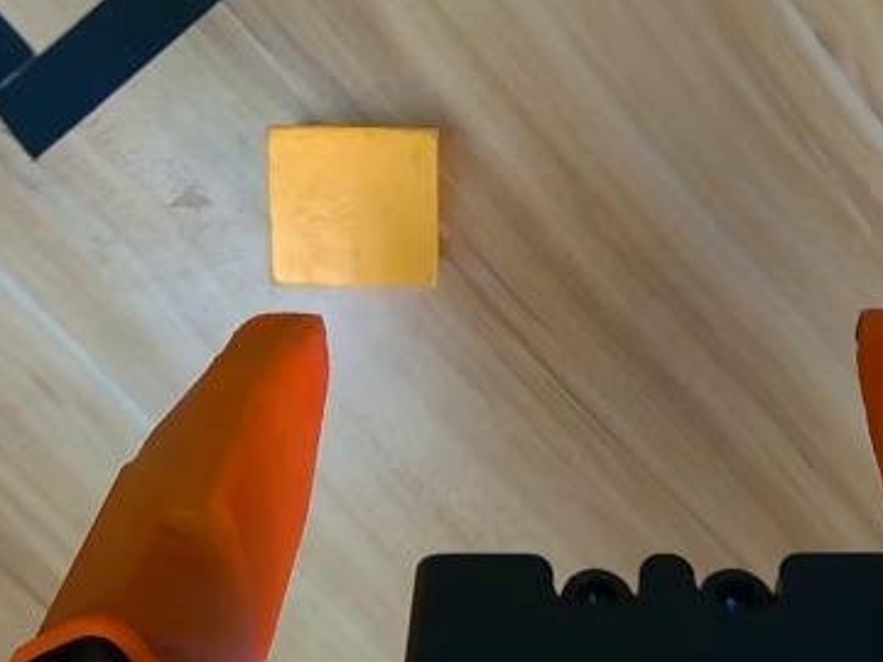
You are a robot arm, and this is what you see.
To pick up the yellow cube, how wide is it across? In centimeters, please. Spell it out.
four centimetres
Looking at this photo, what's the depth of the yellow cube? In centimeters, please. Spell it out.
twenty-four centimetres
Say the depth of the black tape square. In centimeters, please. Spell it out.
twenty-six centimetres
